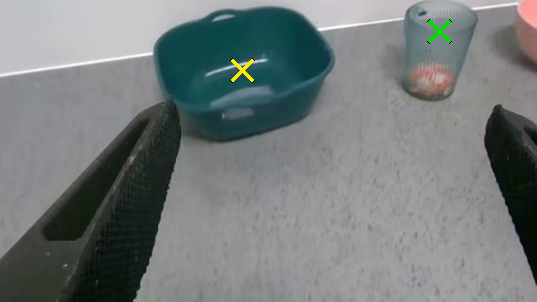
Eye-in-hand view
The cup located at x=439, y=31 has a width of 2.9 inches.
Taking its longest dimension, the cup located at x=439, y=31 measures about 5.2 inches.
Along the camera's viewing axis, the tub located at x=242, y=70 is 24.2 inches out.
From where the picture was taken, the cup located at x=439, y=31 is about 18.8 inches away.
